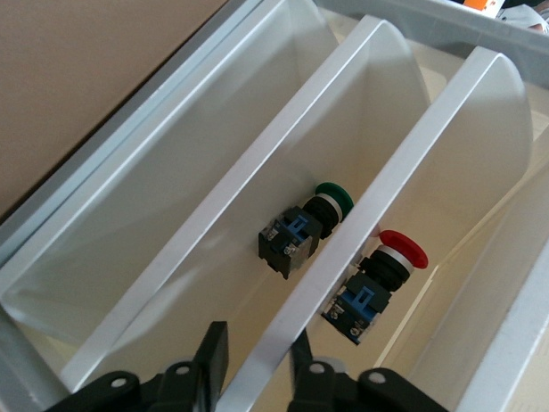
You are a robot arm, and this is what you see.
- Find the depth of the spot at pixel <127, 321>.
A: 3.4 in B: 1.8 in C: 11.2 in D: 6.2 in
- D
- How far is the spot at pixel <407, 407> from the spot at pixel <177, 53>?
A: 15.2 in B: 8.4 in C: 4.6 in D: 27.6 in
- B
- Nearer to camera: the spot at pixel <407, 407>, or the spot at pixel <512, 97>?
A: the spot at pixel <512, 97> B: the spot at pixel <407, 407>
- B
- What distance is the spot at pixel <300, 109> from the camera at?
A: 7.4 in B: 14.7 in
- A
